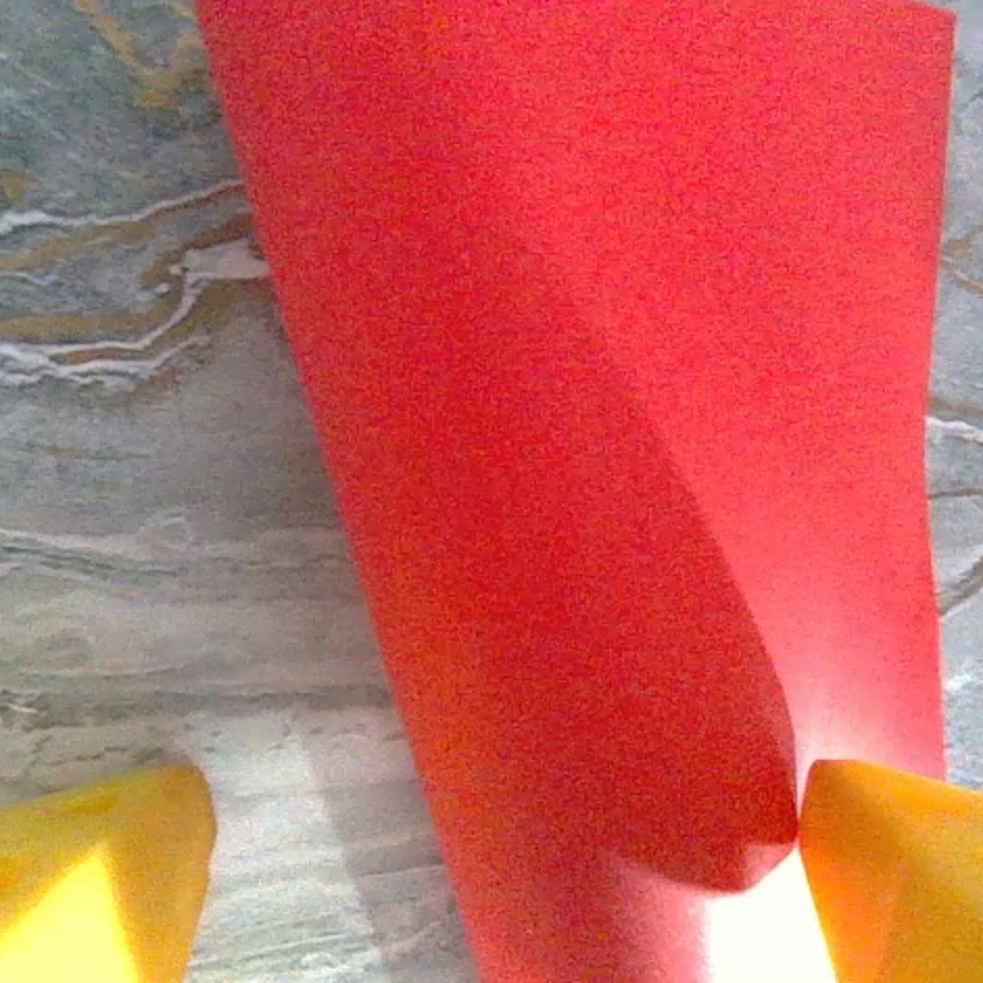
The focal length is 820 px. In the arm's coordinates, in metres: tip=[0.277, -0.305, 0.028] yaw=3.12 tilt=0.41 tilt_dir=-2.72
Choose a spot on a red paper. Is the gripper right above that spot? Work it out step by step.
Red paper: at (602, 251)
Going straight down, the gripper lands at: (489, 789)
Offset right in the image ≈ 0.012 m
Offset up in the image ≈ 0.060 m
Image right, in the arm's axes = (cos(yaw), sin(yaw)) = (cos(3.12), sin(3.12)) = (-1.000, 0.022)
Image up, in the arm's axes = (-sin(yaw), cos(yaw)) = (-0.022, -1.000)
Move = offset right * image right + offset up * image up = 0.012 * (-1.000, 0.022) + 0.060 * (-0.022, -1.000) = (-0.013, -0.060) m
Target = tip + move = (0.277, -0.305) + (-0.013, -0.060) = (0.264, -0.365) m
Length of the move = sqrt((-0.013)^2 + (-0.060)^2) = 0.061 m
Lined up (within 0.02 m)? 0.061 >= 0.02, so no
